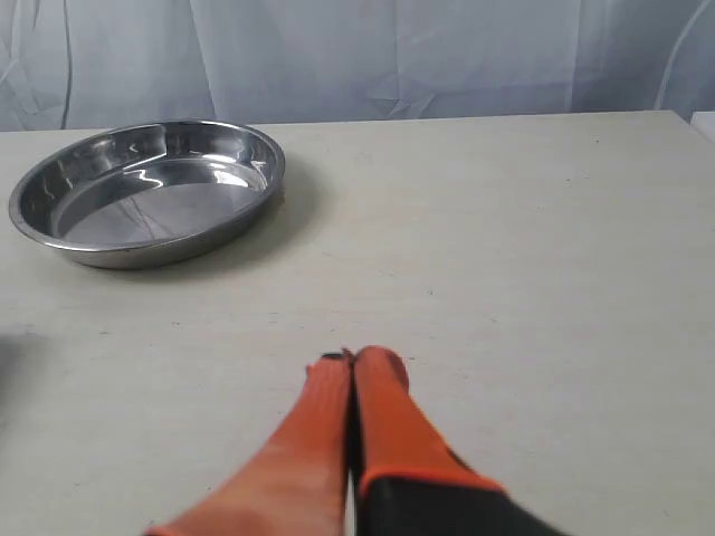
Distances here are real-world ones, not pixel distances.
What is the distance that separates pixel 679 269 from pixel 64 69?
29.09 inches

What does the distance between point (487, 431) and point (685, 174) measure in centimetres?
37.0

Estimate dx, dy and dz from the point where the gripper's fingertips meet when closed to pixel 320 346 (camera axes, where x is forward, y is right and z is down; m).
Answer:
(0.249, -0.023, 0.036)

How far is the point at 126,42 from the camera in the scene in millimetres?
701

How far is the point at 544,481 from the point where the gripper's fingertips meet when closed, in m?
0.21

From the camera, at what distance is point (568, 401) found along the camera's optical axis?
327 mm

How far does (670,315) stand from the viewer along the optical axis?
38.1 cm

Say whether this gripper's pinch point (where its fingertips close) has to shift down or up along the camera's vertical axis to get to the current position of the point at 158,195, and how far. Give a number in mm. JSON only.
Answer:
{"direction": "up", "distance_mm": 80}

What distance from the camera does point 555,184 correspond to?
0.53m

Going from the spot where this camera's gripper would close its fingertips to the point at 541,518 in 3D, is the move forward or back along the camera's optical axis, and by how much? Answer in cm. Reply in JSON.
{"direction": "forward", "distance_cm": 15.2}

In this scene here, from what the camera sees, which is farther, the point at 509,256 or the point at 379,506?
the point at 509,256

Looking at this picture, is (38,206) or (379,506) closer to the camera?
(379,506)

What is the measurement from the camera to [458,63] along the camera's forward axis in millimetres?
690

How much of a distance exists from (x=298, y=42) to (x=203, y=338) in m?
0.44

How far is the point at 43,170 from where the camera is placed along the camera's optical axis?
1.689ft

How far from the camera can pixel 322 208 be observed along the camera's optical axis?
0.51 m

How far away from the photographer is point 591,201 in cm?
50.1

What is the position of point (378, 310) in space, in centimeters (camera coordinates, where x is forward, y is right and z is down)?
(39.4, 1.6, 4.7)

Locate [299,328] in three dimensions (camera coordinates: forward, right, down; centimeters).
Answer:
(38.3, -3.9, 5.8)

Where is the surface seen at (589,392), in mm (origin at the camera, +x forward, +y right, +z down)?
(331, 139, 88)

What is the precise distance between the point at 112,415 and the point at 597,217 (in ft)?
1.32

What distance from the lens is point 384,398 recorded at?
0.09m

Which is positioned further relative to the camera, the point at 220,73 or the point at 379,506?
the point at 220,73

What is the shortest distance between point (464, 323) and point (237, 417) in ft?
0.53

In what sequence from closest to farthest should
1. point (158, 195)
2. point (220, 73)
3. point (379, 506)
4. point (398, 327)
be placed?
point (379, 506) < point (398, 327) < point (158, 195) < point (220, 73)

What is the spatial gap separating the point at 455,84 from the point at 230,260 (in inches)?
16.06

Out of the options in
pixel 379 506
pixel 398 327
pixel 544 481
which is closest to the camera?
pixel 379 506
